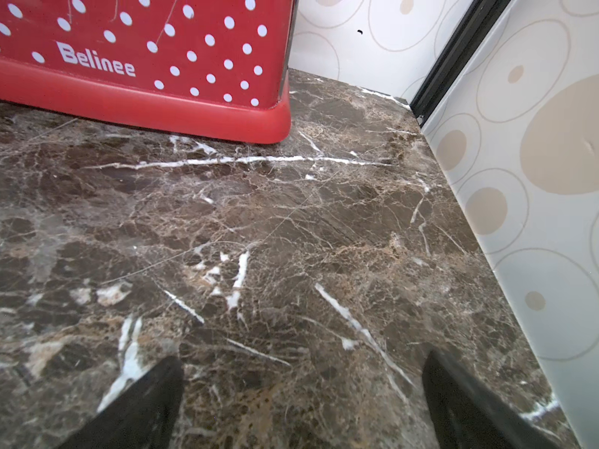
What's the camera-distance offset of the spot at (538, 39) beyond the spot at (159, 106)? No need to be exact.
Roughly 9 centimeters farther from the camera.
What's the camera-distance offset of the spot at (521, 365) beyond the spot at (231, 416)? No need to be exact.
Roughly 6 centimeters farther from the camera.
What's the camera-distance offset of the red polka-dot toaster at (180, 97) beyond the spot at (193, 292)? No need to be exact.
Roughly 3 centimeters farther from the camera.
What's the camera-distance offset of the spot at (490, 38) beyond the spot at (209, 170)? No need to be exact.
Roughly 12 centimeters farther from the camera.
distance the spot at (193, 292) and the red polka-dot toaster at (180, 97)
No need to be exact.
My estimate is 14 centimeters.
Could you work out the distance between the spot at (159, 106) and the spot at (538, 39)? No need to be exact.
It's about 41 centimeters.
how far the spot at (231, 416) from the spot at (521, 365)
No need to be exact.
They're about 21 centimeters apart.
